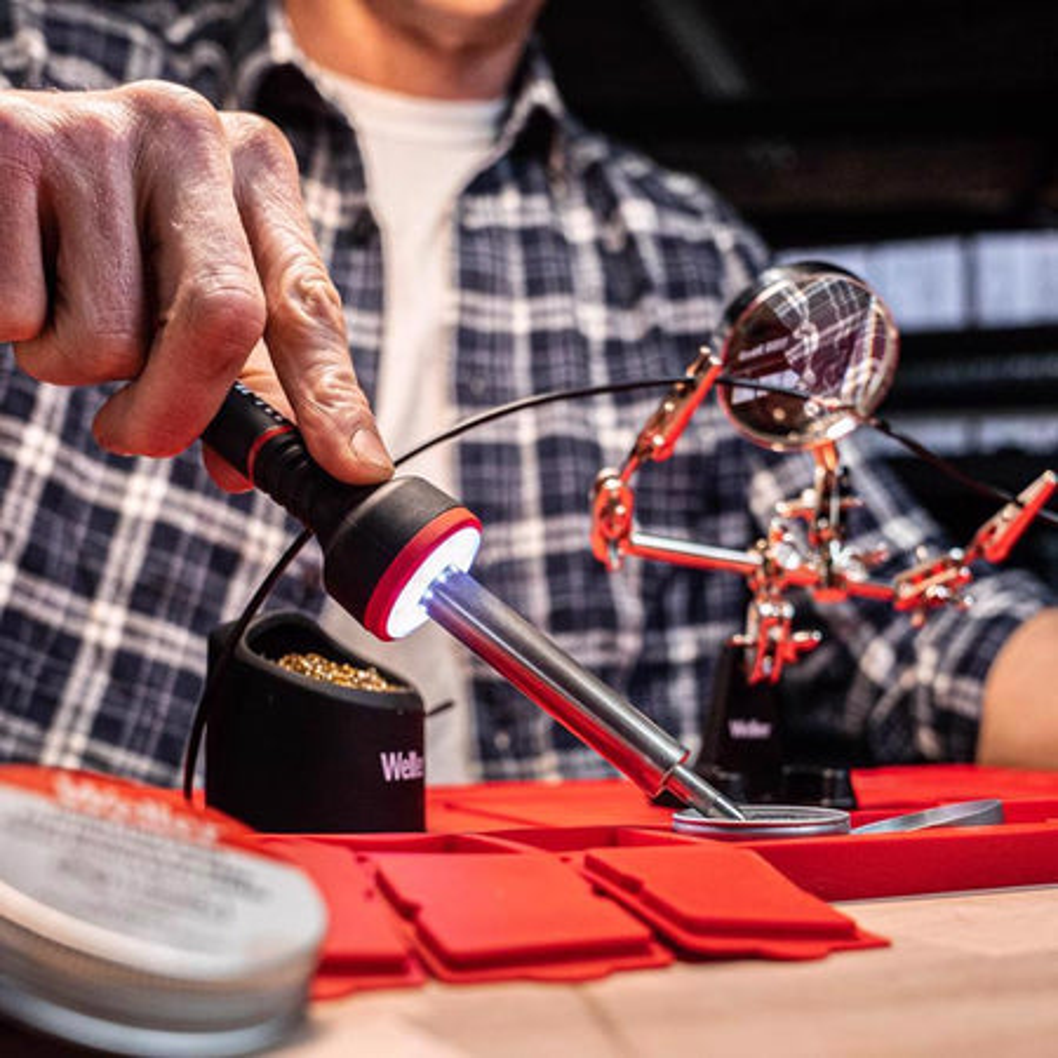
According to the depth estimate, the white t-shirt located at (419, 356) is 107.0 cm from the camera.
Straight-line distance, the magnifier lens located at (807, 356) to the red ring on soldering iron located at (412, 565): 15.2 cm.
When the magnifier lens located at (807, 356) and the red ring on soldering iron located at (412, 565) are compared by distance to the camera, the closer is the red ring on soldering iron.
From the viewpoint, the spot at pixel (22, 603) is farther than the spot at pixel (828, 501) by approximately 34.6 cm.
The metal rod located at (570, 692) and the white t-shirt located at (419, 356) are 58.0 cm apart.
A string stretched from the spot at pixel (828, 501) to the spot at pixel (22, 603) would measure 49.2 cm.
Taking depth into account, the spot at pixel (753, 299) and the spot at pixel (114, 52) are 62.1 cm apart.
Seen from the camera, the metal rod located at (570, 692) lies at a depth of 51.0 cm.
